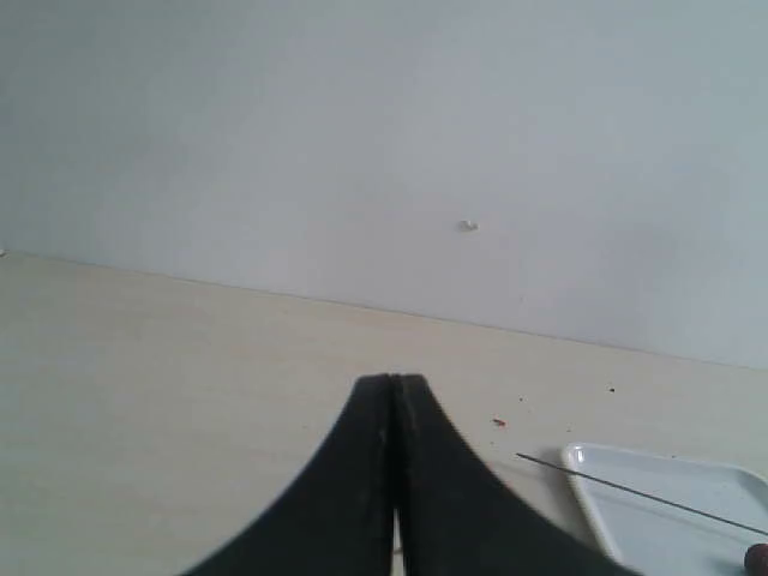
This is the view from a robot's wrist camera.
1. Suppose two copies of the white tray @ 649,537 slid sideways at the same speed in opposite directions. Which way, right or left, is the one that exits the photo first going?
Right.
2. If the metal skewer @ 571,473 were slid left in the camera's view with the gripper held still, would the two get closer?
Yes.
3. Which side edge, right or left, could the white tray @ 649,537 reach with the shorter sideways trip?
Right.
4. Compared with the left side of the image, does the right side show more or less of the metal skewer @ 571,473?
More.
